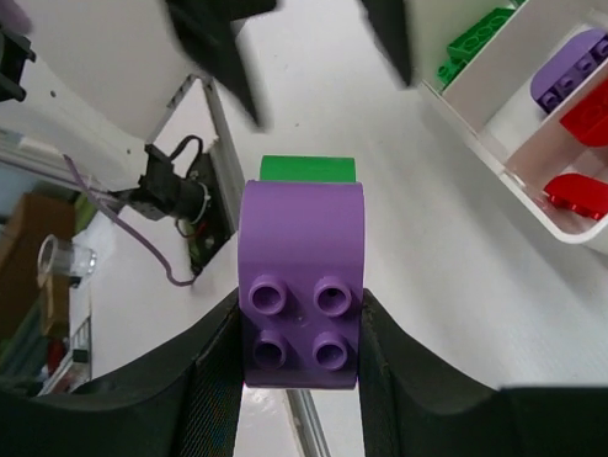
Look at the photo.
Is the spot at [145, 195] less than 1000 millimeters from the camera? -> yes
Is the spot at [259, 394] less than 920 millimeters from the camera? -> yes
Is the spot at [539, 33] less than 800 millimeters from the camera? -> yes
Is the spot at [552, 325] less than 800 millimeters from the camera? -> yes
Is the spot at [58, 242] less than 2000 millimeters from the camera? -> yes
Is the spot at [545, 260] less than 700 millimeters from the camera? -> yes
